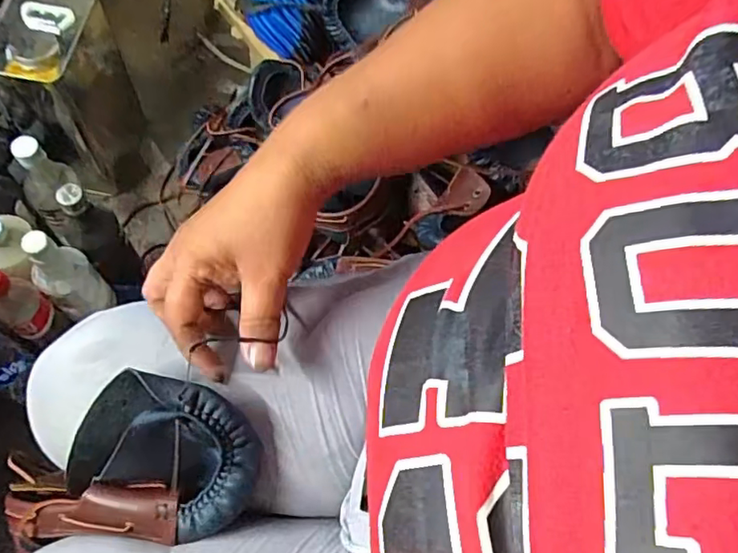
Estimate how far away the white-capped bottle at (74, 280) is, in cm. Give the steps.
Opposite edges: (27, 232), (104, 310)
Physical size ≈ 13.6 cm
Size in the image = sqrt((104 - 27)^2 + (310 - 232)^2) = 110 px
Focal length ≈ 580 px
Depth = focal length * physical size / size in the image = 580 * 13.6 / 110 = 71.7 cm
